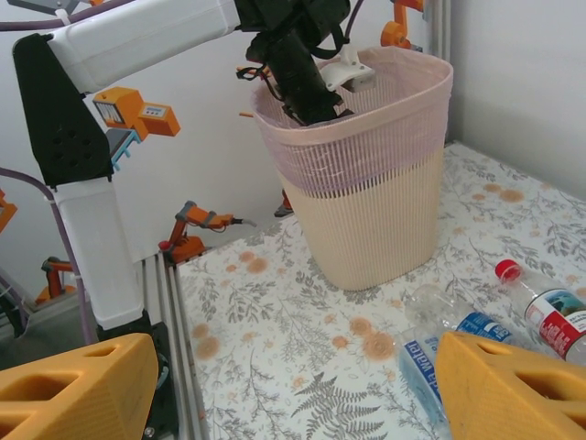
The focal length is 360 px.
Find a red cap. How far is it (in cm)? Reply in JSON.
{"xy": [507, 269], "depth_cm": 50.7}
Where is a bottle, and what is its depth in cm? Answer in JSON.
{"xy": [552, 311], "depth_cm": 41.8}
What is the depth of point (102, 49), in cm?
33.1
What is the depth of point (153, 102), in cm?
65.1
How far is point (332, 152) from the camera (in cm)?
41.4
